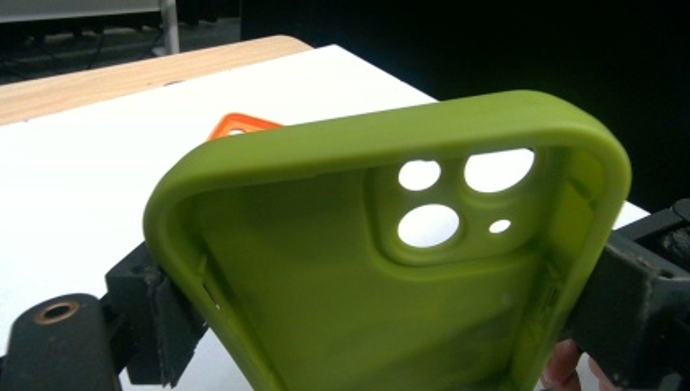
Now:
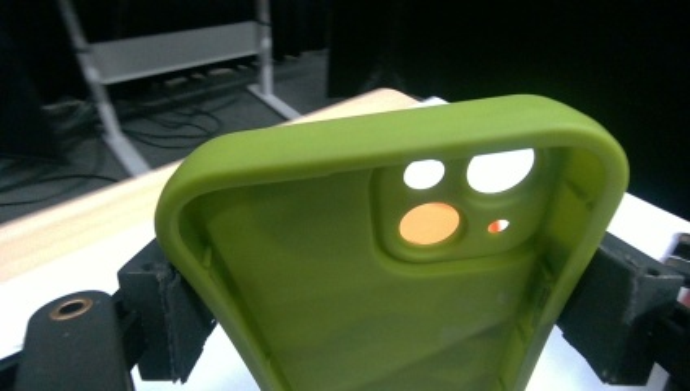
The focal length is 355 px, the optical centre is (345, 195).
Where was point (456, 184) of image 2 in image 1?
on the gripper
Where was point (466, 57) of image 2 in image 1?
[381, 25]
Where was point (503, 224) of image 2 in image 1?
moved
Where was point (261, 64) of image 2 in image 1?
[167, 24]
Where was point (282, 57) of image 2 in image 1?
[195, 23]
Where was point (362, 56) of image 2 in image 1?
[278, 20]
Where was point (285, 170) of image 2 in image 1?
moved
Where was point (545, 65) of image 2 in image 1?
[454, 33]
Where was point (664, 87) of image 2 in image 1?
[553, 55]
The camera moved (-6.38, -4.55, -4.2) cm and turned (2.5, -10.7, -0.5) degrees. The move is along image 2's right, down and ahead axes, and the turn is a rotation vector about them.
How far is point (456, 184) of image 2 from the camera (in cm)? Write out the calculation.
Same point in image 1: it moves with the camera, so can't triangulate
Depth by eye ≈ 7.2 cm
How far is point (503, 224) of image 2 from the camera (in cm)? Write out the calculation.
Same point in image 1: it moved, so can't triangulate
Depth by eye ≈ 7.8 cm
